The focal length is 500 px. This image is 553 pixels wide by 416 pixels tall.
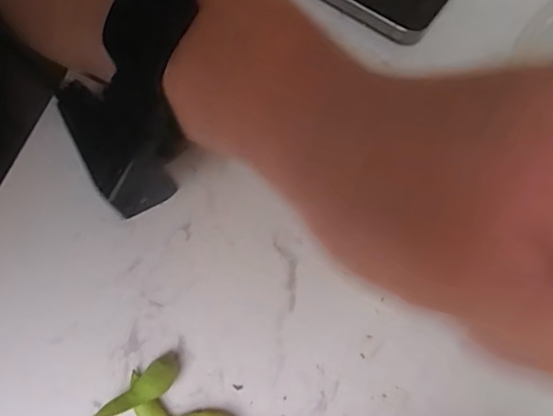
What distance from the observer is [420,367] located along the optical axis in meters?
0.24

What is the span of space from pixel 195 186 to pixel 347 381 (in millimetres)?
121

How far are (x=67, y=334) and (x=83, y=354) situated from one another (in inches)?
0.47

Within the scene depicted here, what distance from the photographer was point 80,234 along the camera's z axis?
23.4cm

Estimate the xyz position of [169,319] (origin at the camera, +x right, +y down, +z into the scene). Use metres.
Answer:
(-0.050, 0.052, 0.225)

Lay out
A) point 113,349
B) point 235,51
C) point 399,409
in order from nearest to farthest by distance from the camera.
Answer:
point 235,51, point 113,349, point 399,409

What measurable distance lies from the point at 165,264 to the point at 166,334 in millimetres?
35

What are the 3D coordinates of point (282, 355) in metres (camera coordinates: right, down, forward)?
(0.002, 0.069, 0.231)

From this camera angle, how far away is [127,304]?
0.22 meters

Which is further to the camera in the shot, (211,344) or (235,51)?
(211,344)

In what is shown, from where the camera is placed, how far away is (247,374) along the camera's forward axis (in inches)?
8.75

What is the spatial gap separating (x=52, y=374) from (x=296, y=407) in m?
0.11

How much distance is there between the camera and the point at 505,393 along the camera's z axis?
24.9 centimetres

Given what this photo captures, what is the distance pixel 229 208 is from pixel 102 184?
0.239 feet

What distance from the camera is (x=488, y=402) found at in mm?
245

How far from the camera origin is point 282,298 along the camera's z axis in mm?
244

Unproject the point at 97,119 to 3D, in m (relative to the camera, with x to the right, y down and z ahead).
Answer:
(-0.080, -0.039, 0.219)

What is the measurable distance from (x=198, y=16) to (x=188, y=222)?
98 mm

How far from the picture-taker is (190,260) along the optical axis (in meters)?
0.24

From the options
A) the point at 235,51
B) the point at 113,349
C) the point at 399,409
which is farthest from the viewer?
the point at 399,409

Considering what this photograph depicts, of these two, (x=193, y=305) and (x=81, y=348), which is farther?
(x=193, y=305)

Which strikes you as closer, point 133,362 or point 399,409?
point 133,362

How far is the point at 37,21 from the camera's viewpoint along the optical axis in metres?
0.23
